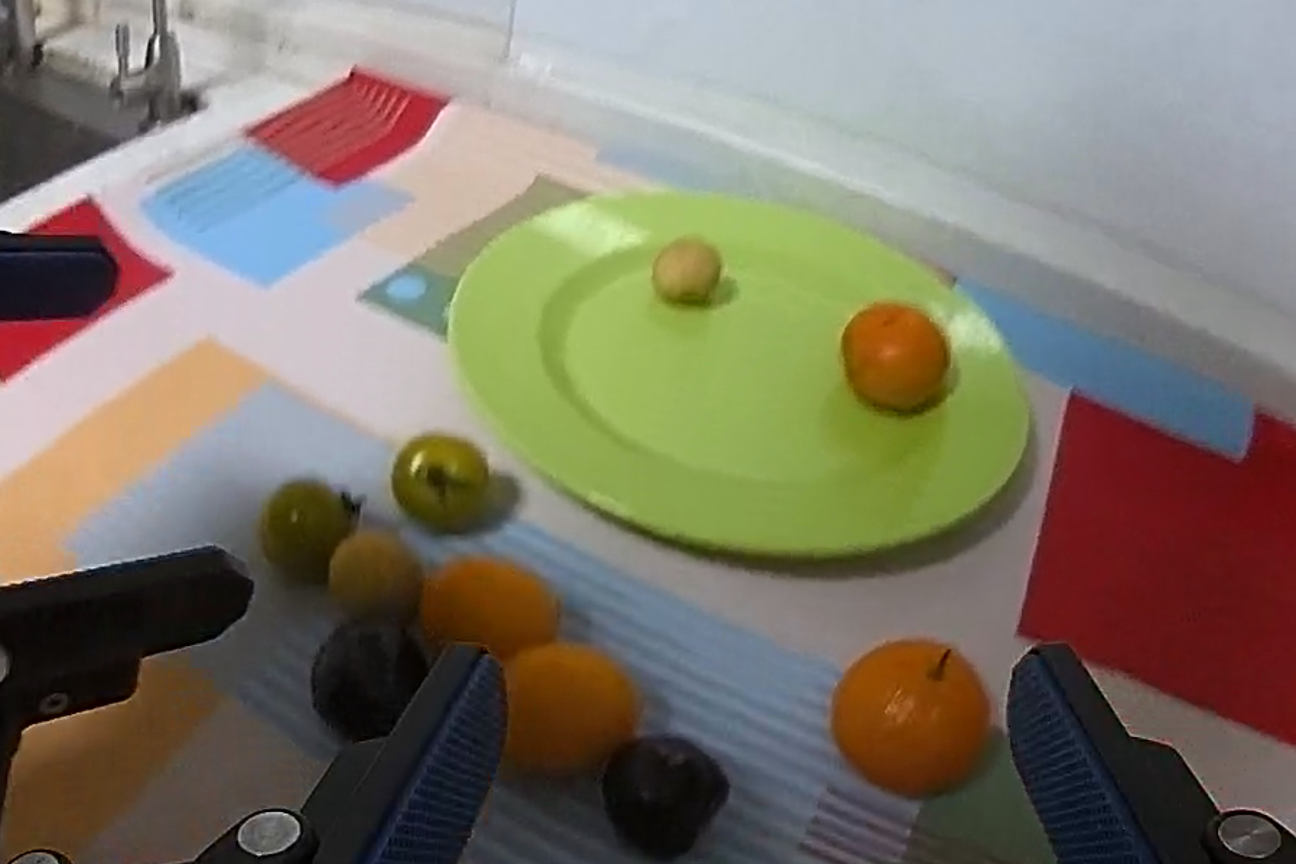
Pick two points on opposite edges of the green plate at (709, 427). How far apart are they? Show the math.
True size ~ 21.2 cm
Edges: (451, 315), (1027, 437)
Apparent size = sqrt((1027 - 451)**2 + (437 - 315)**2) = 589 px
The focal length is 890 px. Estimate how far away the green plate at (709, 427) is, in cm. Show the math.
Distance from the camera = focal length * true size / apparent size = 890 * 21.2 / 589 = 32.0 cm
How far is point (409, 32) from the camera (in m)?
0.46
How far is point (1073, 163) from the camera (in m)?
0.38
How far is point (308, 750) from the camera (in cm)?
18.6
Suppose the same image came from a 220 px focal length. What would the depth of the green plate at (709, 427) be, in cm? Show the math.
Distance from the camera = focal length * true size / apparent size = 220 * 21.2 / 589 = 7.9 cm
